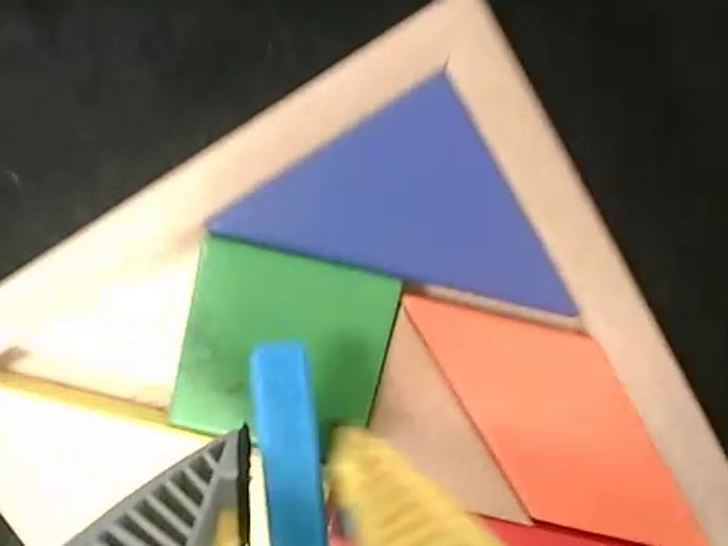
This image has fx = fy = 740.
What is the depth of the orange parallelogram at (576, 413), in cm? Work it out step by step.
Real size ≈ 2.7 cm
Edges: (495, 463), (623, 385)
Size in pixels = √((623 − 495)² + (463 − 385)²) = 150 px
Distance from the camera = focal length × real size ÷ size in pixels = 740 × 2.7 ÷ 150 = 13.3 cm
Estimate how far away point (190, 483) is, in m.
0.112
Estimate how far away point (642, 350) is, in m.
0.133
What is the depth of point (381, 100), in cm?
12.7
